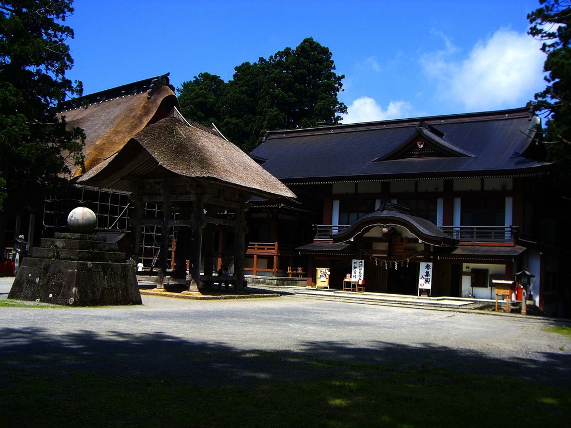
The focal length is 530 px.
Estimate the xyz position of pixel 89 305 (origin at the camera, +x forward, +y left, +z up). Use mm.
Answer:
(11148, 4143, -1927)

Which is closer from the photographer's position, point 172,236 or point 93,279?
point 93,279

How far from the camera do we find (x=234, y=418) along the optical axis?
13.4ft

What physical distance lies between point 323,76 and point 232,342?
47.2 meters

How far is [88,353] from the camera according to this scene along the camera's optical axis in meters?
6.23

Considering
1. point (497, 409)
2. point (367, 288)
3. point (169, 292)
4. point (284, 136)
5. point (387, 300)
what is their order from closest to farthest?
point (497, 409) → point (169, 292) → point (387, 300) → point (367, 288) → point (284, 136)

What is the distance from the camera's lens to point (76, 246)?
11.3 meters

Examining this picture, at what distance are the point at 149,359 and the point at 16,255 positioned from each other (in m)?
18.9

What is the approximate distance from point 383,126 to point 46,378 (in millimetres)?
31096

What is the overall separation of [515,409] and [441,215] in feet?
72.9

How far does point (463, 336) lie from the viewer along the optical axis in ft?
34.3

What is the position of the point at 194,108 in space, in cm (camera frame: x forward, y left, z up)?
(5331, 922, 1062)

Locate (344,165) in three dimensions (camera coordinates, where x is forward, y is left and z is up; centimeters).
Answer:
(2992, -337, 277)

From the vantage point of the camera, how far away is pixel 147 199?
1781 centimetres

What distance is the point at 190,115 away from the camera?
52875 mm

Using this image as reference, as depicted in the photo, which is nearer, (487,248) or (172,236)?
(487,248)

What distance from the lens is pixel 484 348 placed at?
28.9 feet

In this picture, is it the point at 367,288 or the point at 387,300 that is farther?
the point at 367,288

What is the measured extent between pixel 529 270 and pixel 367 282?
7585 millimetres

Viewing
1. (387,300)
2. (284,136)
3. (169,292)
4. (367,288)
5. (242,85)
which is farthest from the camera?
(242,85)

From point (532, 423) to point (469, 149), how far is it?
2460 centimetres

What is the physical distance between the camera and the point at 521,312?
63.3ft

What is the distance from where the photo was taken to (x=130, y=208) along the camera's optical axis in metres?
34.8
